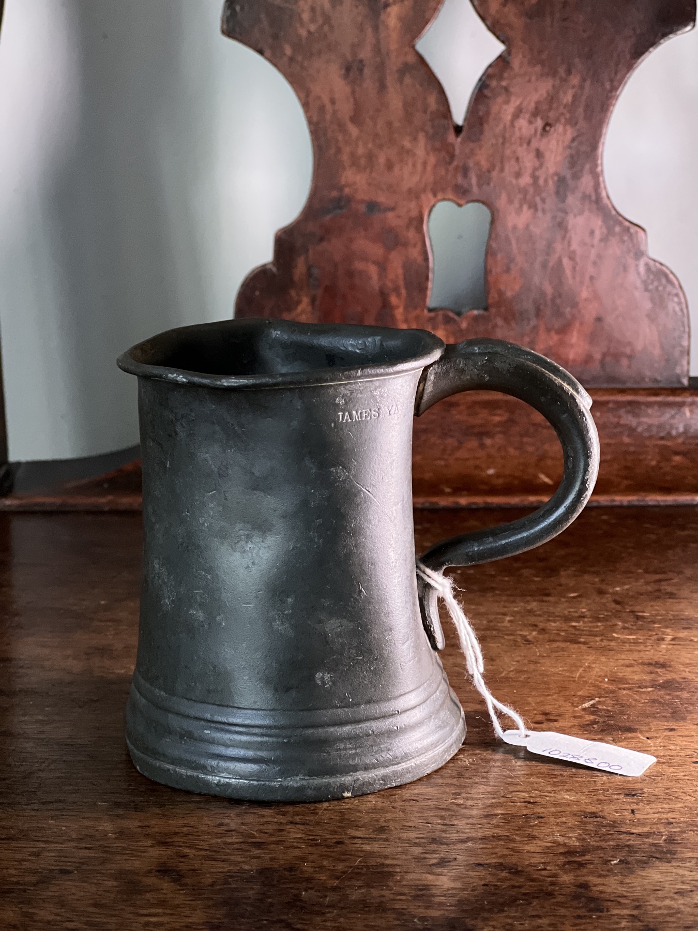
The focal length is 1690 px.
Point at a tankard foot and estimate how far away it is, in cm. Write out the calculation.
Position in the image: (291, 745)
Edges: (130, 748), (465, 736)
Size in pixels = sqrt((465 - 130)**2 + (748 - 736)**2) = 335 px
Actual size ~ 9.8 cm
Distance from the camera = focal length * actual size / size in pixels = 1690 * 9.8 / 335 = 49.4 cm
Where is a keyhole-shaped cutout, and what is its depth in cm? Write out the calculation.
Position in the image: (459, 255)
Edges: (457, 313), (460, 207)
Size in pixels = sqrt((460 - 457)**2 + (313 - 207)**2) = 106 px
Actual size ~ 5.2 cm
Distance from the camera = focal length * actual size / size in pixels = 1690 * 5.2 / 106 = 82.9 cm
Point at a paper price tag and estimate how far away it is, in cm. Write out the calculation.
Position in the image: (582, 751)
Edges: (504, 735), (650, 764)
Size in pixels = sqrt((650 - 504)**2 + (764 - 735)**2) = 149 px
Actual size ~ 4.5 cm
Distance from the camera = focal length * actual size / size in pixels = 1690 * 4.5 / 149 = 51.0 cm
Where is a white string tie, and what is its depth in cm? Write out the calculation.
Position in the image: (469, 649)
Edges: (419, 561), (521, 736)
Size in pixels = sqrt((521 - 419)**2 + (736 - 561)**2) = 203 px
Actual size ~ 6.4 cm
Distance from the camera = focal length * actual size / size in pixels = 1690 * 6.4 / 203 = 53.3 cm
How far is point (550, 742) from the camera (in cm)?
52.4
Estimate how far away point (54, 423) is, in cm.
84.7
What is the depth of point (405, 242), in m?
0.77
